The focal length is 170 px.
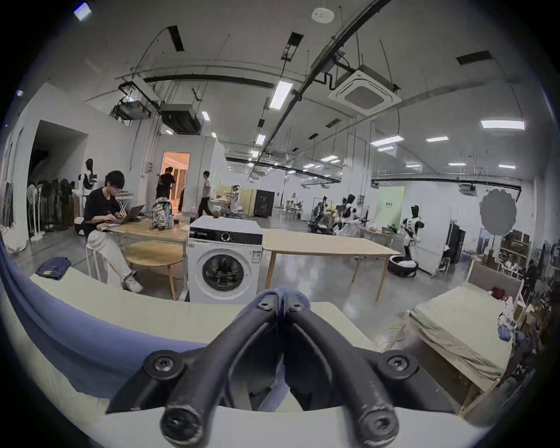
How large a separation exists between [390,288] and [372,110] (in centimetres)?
345.1

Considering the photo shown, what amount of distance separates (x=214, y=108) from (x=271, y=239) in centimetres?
766.4

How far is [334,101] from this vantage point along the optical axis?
15.973 feet

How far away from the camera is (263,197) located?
752.2 centimetres

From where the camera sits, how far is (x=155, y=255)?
52.67 inches

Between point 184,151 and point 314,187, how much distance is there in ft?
18.906

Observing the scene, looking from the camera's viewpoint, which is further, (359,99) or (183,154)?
(183,154)

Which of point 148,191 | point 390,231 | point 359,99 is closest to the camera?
point 359,99

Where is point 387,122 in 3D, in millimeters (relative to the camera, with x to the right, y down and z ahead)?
(4197, -3938, 4776)

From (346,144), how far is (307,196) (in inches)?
118.23

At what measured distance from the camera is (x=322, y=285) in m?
2.445

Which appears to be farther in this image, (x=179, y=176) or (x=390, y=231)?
(x=179, y=176)

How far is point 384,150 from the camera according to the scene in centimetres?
623.6

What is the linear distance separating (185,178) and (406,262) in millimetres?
7210

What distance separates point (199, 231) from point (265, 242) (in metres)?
0.568

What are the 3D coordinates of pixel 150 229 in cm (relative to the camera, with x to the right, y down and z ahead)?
(-115.1, 5.0, 117.9)

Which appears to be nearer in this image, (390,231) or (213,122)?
(390,231)

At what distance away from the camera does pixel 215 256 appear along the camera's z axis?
1228mm

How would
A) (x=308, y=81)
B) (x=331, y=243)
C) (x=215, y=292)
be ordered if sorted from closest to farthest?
(x=215, y=292), (x=331, y=243), (x=308, y=81)

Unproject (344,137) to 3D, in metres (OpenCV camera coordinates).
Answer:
(2.843, -3.842, 6.380)

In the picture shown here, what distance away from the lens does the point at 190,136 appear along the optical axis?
506.6 centimetres

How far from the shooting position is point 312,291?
88.15 inches

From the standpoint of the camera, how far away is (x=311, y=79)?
2.400 m
